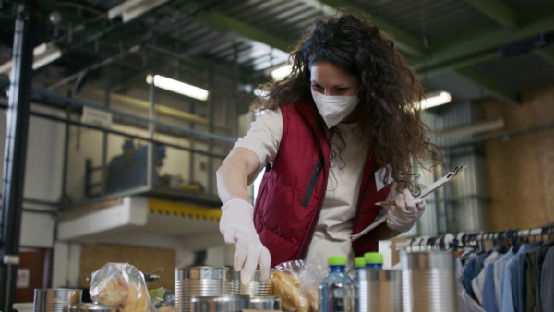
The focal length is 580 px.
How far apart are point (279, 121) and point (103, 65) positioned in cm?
910

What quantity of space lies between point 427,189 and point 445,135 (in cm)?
965

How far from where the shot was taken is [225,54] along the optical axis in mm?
10633

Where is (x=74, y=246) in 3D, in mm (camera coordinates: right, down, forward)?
(-3719, 1652, 10703)

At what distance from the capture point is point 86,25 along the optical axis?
328 inches

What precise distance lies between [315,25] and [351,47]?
0.21 meters

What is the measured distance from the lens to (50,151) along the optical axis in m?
10.8

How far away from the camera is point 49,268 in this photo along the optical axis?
10.3 m

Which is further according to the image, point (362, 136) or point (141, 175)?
point (141, 175)

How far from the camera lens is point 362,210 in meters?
1.87

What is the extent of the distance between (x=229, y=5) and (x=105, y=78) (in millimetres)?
3304

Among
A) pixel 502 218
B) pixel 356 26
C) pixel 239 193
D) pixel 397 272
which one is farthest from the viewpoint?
pixel 502 218

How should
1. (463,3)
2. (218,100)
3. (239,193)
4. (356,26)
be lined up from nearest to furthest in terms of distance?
(239,193) < (356,26) < (463,3) < (218,100)

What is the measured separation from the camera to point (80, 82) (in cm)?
1034

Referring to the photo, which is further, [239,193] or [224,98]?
[224,98]

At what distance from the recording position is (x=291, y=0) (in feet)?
27.2

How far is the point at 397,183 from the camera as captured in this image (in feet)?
6.27

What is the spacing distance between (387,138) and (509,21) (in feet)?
24.3

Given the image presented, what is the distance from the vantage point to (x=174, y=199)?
945 centimetres

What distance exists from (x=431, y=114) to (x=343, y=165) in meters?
11.5

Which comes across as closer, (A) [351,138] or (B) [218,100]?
(A) [351,138]

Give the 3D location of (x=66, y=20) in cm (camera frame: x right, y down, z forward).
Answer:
(-324, -208, 895)

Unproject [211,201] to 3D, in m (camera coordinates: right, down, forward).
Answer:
(-1.10, 0.77, 9.87)
